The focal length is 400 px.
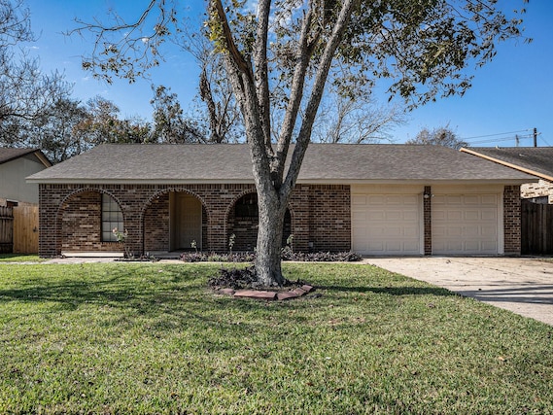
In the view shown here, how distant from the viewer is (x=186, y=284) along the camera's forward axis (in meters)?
7.26

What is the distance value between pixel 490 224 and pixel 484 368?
36.8 ft

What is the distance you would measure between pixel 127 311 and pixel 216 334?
1.60 m

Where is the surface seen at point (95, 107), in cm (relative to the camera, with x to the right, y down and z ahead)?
(-1303, -721, 2907)

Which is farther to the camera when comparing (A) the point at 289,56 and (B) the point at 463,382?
(A) the point at 289,56

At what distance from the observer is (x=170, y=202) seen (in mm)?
14439

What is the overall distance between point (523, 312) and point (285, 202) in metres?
3.69

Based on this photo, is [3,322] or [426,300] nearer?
[3,322]

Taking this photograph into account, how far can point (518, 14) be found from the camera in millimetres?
7423

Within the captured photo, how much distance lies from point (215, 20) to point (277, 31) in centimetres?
314

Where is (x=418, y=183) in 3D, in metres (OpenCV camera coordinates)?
(4.46, -0.76, 12.59)

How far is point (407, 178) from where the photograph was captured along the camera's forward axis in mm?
12465

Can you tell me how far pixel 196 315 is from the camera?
500 centimetres

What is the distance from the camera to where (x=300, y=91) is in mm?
6598

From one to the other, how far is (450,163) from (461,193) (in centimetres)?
138

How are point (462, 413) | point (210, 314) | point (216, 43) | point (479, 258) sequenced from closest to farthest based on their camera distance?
point (462, 413), point (210, 314), point (216, 43), point (479, 258)

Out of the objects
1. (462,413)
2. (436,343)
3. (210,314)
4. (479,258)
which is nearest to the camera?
(462,413)

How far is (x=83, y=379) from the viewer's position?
3.09 metres

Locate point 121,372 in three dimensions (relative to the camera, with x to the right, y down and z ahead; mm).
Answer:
(-1232, 1318, 3214)

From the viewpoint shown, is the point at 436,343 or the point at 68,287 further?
the point at 68,287

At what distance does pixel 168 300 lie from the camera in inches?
230

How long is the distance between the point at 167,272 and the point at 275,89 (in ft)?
15.3

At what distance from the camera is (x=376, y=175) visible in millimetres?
12637
